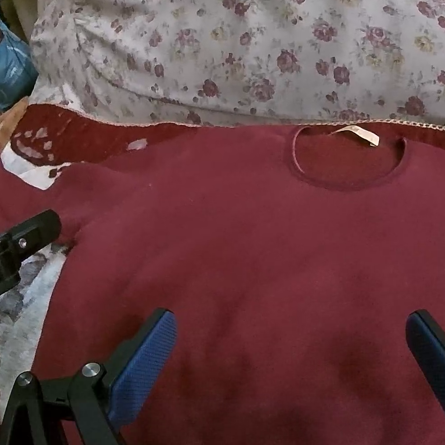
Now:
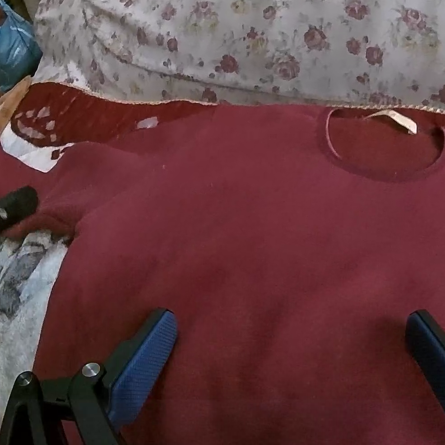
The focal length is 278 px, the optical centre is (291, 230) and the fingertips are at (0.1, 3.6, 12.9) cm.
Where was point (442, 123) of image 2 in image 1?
[407, 134]
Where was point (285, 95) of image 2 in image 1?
[262, 116]
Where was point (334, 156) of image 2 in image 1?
[298, 171]
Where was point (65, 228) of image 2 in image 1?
[64, 239]
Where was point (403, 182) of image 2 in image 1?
[361, 191]
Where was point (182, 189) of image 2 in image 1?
[166, 203]
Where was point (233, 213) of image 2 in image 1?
[210, 223]
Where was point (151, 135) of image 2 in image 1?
[140, 155]
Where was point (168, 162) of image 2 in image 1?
[154, 180]
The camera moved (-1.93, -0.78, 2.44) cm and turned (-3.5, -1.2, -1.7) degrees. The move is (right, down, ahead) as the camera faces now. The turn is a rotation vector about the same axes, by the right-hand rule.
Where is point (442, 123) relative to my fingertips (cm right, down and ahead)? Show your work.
Match in image 1: (407, 134)
Lens distortion: too large to triangulate
Depth by eye ~ 24.8 cm
Right of the camera ~ 16.0 cm
Down from the camera ~ -11.4 cm
From the fingertips = (right, down, depth) - fingertips = (16.0, -11.4, 24.8) - (0.1, 3.6, 12.9) = (15.9, -15.0, 11.9) cm
Is that point where the fingertips would close? no
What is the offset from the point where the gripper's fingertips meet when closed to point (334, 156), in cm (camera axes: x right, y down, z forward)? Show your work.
Match in image 1: (298, 171)
Lens distortion: small
Corrected for the turn = (298, 171) rotated by (3.5, 1.2, 1.7) degrees = (306, 153)
Shift in x = 306 - 334 = -28 px
Pixels from centre = 306 - 291 = 15 px
Depth = (focal length * move right - pixels from centre * move ahead) / shift = (278 * (-1.93) - 15 * 2.44) / (-28) = (-536.54 - 36.6) / (-28) = -573.14 / (-28) = 20.5 cm
Right of the camera ~ 3.3 cm
Down from the camera ~ -5.6 cm
From the fingertips = (right, down, depth) - fingertips = (3.3, -5.6, 20.5) - (0.1, 3.6, 12.9) = (3.2, -9.2, 7.6) cm
Is that point where the fingertips would close? no
